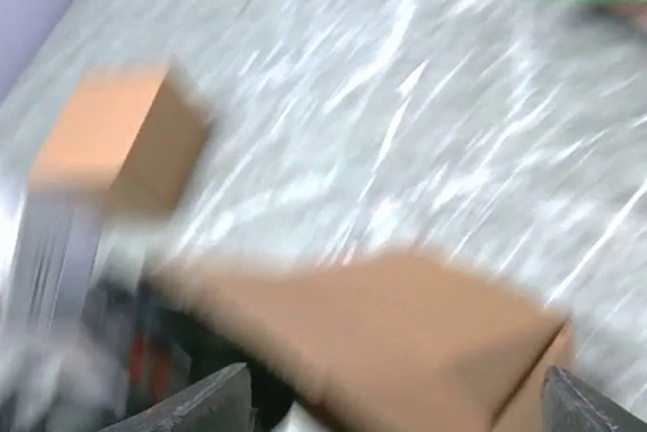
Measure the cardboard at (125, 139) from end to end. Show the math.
Actual size ≈ 12.0 cm
Edge pixels: (99, 199), (158, 66)
Apparent size = sqrt((158 - 99)^2 + (199 - 66)^2) = 145 px
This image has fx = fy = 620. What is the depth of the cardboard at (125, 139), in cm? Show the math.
Depth = focal length * actual size / apparent size = 620 * 12.0 / 145 = 51.3 cm
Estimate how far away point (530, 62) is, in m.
0.462
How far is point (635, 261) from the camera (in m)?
0.369
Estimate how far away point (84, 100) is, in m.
0.518
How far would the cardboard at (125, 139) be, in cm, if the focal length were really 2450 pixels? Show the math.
Depth = focal length * actual size / apparent size = 2450 * 12.0 / 145 = 202.8 cm
